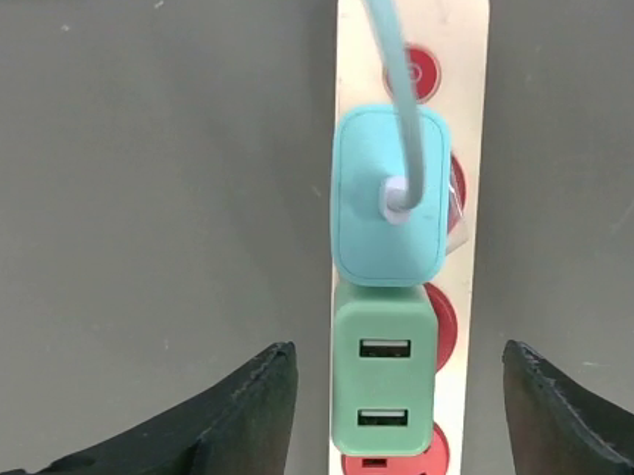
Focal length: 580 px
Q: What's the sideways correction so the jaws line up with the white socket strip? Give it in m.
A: right by 0.012
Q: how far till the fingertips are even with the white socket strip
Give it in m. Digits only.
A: 0.091
